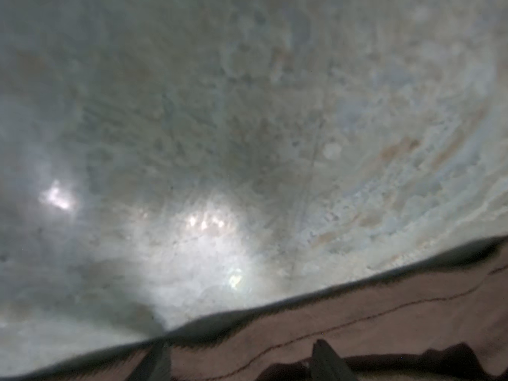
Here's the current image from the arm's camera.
How much distance separates the camera from the brown cloth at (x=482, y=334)?
17 cm.
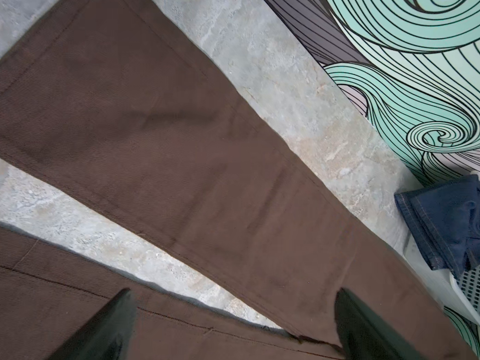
How much distance separates the camera from the brown cloth at (x=107, y=107)?
25 cm.
